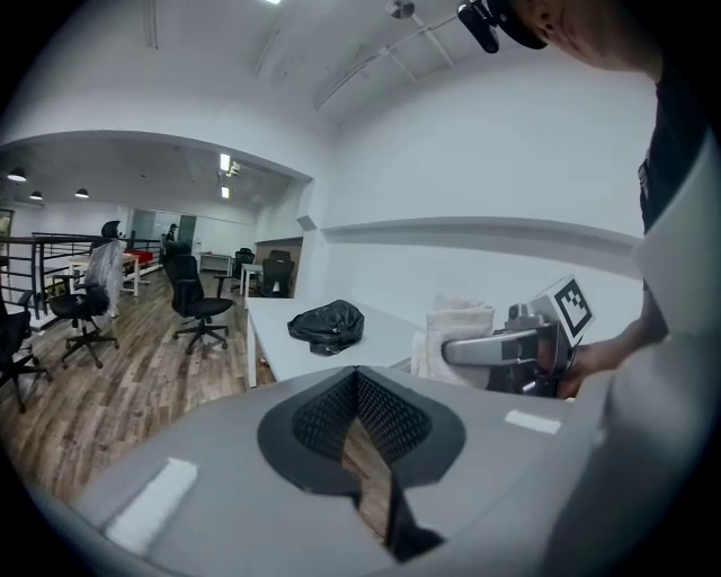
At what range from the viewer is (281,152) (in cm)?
162.9

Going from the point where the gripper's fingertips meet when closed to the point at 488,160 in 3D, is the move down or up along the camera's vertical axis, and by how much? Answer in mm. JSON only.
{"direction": "up", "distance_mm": 791}

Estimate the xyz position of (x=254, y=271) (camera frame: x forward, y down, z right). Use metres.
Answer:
(2.776, -0.251, -1.796)

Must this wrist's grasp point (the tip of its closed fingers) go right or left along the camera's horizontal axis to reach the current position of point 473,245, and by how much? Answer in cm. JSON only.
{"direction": "right", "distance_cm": 74.3}

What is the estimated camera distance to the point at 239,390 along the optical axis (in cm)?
107.9

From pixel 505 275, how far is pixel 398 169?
1112 millimetres

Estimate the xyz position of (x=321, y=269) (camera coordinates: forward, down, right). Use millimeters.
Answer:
(2178, -198, -432)

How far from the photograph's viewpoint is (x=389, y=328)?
1.025 meters

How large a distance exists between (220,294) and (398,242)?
212.4 centimetres

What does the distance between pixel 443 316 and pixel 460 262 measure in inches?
40.75

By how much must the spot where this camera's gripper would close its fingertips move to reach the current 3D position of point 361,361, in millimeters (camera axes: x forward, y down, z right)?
(483, 226, 14)

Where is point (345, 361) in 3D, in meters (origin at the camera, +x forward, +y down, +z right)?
(0.578, 0.273, -0.035)

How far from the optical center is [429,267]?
1.163 m

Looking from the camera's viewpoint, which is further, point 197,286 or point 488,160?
point 197,286

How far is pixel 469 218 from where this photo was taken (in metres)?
0.844

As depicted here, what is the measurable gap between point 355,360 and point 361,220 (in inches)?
49.60

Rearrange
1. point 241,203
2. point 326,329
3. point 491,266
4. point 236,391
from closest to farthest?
point 326,329 → point 491,266 → point 236,391 → point 241,203

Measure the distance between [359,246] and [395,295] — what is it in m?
0.676

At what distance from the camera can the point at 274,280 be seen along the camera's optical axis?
260.1cm

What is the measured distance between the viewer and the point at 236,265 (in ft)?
12.382

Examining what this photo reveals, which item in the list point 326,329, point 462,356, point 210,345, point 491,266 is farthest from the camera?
point 210,345

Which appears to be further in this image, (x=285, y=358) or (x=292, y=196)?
(x=292, y=196)

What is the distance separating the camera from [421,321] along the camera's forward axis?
1175mm

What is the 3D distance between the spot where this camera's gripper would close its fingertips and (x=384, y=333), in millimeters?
863

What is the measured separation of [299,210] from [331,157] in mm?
885

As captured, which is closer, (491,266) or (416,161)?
(491,266)

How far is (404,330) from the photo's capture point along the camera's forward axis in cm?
102.0
